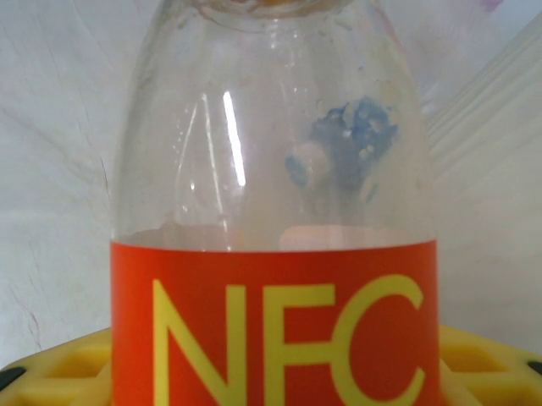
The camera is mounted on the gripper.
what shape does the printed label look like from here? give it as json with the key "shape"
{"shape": "rectangular"}
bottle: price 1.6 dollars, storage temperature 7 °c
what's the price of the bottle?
1.6 dollars
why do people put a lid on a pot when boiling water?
it keeps the heat in so the water boils faster.
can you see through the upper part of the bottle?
yes, the upper part of the bottle is see-through.
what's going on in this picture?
a clear bottle with a red-orange label reading nfc in yellow letters is seen up close against a whitish background, with yellow parts at the lower edges.
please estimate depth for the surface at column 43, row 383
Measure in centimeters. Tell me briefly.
5.7 cm from the camera.
